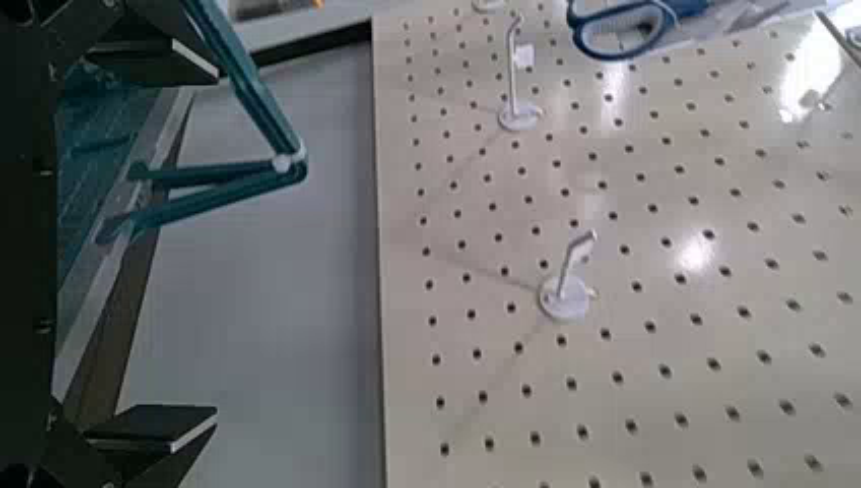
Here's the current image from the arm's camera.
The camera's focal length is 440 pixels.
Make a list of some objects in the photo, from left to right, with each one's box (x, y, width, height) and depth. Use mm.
- beige pegboard: [374, 0, 487, 488]; 304 mm
- white hook: [498, 12, 46, 120]; 391 mm
- white hook: [538, 230, 59, 91]; 305 mm

